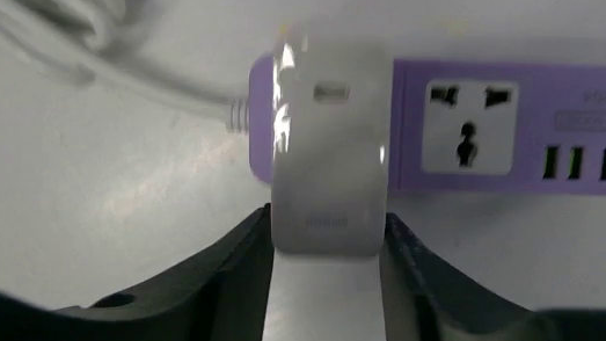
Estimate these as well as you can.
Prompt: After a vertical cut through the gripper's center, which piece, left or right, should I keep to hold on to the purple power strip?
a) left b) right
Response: b

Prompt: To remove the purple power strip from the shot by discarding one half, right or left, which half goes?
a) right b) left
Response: a

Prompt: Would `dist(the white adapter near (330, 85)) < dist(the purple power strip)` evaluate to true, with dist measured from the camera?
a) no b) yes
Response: b

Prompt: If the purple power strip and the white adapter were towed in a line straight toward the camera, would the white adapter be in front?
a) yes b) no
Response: a

